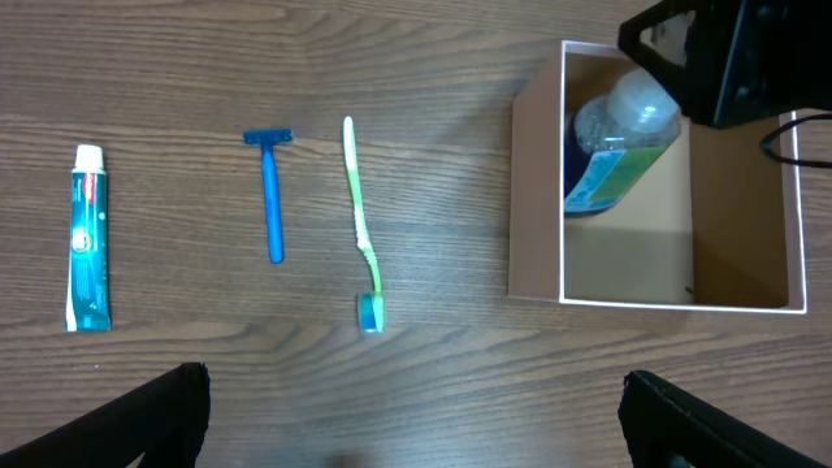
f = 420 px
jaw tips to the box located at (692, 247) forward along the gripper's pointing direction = 28.9 cm
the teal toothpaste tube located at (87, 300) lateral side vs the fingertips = Left
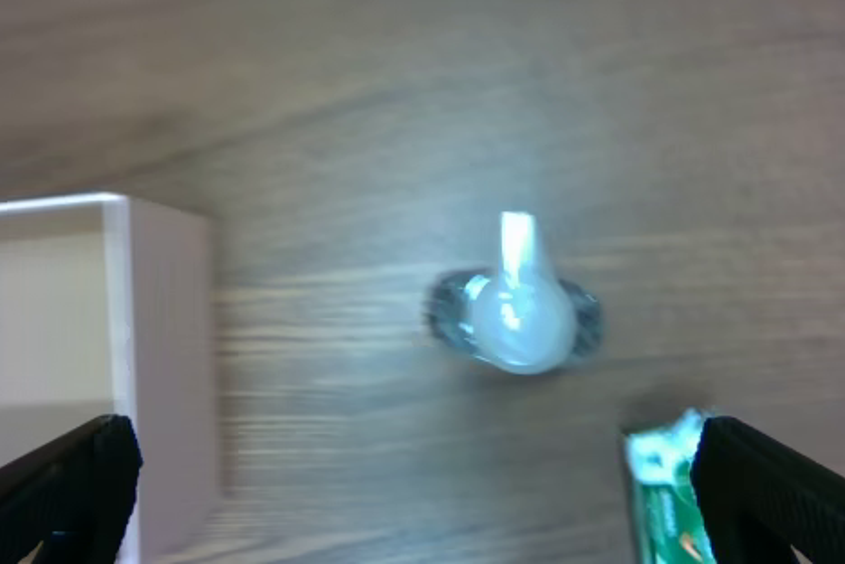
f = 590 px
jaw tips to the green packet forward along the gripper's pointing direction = 17.6 cm
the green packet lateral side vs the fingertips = Right
